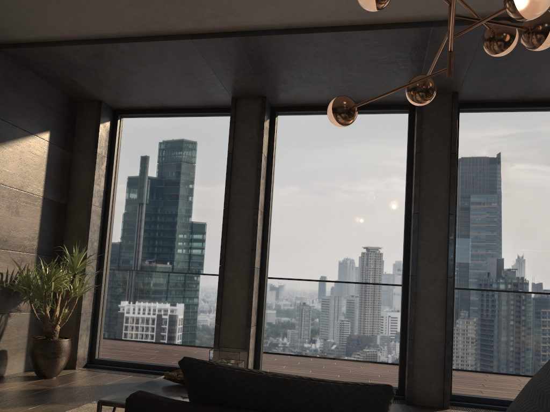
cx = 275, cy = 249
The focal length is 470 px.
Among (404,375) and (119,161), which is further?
(119,161)

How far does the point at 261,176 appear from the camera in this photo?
4943 millimetres

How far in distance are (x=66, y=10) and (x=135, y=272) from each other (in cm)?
273

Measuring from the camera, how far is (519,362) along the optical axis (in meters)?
4.52

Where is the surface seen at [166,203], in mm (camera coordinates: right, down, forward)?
(-1243, -531, 5420)

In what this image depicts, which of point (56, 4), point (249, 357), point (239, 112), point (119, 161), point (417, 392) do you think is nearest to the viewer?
point (56, 4)

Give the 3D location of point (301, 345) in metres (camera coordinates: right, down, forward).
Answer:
(0.28, 1.01, 4.95)

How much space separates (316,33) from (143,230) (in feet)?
9.57

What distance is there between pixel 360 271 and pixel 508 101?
2249 mm

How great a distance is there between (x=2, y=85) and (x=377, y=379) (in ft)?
14.9

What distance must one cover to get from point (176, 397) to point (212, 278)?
2536mm

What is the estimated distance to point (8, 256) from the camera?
14.9 feet

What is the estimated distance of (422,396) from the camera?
14.5 feet

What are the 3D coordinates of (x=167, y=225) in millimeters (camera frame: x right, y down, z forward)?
(-1217, -277, 5388)

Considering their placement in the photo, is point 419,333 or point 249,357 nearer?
point 419,333

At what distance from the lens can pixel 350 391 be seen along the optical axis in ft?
3.57

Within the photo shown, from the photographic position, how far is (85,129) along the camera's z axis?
5.42 metres

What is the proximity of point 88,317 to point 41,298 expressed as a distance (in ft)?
2.68

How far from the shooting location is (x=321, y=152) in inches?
201

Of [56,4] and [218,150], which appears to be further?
[218,150]

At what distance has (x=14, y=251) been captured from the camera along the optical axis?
4647 mm

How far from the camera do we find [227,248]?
16.2 ft

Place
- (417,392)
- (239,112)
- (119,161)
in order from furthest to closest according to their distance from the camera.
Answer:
(119,161)
(239,112)
(417,392)
